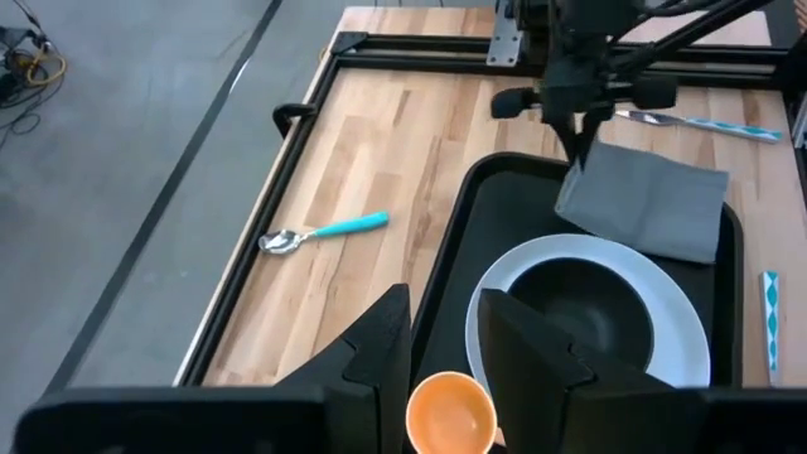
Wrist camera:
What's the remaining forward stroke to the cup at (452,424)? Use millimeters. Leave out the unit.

220

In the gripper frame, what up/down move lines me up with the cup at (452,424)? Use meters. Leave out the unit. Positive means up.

-0.26

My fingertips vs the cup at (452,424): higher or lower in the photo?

higher

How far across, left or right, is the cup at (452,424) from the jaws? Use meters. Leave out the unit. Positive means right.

0.03

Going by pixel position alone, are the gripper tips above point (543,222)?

no

